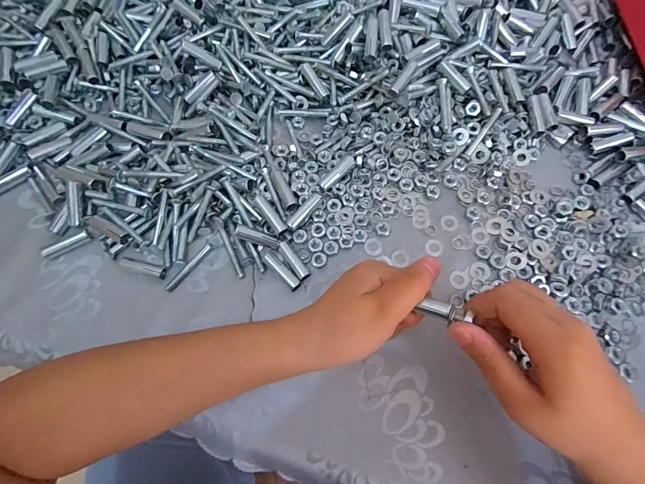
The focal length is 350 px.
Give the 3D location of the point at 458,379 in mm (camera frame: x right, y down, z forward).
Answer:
(106, 108, 275)

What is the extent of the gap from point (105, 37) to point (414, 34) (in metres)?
0.325

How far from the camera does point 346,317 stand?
8.73 inches

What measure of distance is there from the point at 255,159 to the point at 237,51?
11.9 centimetres

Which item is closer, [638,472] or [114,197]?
[638,472]

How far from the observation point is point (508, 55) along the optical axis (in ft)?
1.215

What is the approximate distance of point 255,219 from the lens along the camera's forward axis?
320 mm

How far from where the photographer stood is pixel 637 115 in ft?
1.126

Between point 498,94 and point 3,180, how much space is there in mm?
483

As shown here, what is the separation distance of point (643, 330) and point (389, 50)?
332 mm

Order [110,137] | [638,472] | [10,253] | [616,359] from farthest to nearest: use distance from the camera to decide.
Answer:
1. [110,137]
2. [10,253]
3. [616,359]
4. [638,472]

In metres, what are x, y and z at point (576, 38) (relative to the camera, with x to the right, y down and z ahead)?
(0.276, -0.221, 0.383)

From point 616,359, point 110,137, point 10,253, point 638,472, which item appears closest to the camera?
point 638,472

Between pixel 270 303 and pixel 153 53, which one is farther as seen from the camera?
pixel 153 53

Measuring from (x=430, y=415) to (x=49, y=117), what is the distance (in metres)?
0.450

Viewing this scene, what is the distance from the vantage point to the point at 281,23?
0.380 meters

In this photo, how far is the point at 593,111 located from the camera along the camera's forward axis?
1.145 feet

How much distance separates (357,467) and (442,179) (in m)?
0.254

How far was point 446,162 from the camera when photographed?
0.334 metres

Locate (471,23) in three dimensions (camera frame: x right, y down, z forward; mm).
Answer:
(152, -223, 361)

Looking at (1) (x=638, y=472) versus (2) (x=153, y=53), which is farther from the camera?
(2) (x=153, y=53)

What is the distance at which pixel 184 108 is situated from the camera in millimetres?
363

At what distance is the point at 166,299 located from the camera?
0.300m
